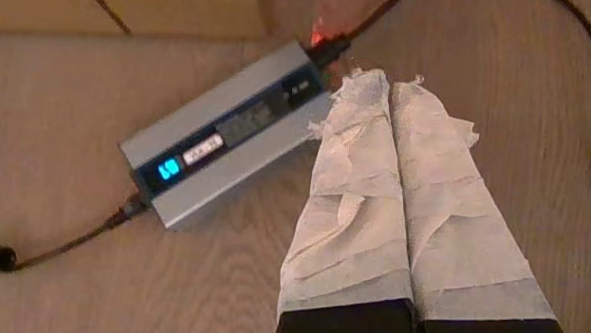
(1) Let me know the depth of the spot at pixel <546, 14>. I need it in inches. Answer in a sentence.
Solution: Looking through the camera, the spot at pixel <546, 14> is about 27.5 inches away.
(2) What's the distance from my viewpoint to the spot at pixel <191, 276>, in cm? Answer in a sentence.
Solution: From the viewpoint of this photo, the spot at pixel <191, 276> is 67.8 centimetres away.
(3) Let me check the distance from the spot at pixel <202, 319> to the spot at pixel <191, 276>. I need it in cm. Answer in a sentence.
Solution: The 3D distance between the spot at pixel <202, 319> and the spot at pixel <191, 276> comes to 4.6 centimetres.
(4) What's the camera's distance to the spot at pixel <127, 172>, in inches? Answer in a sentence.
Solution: The spot at pixel <127, 172> has a depth from the camera of 27.5 inches.
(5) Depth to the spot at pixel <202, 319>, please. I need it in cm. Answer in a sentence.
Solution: The range from the camera to the spot at pixel <202, 319> is 67.0 centimetres.
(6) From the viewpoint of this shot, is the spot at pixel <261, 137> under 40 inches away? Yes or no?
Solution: Yes
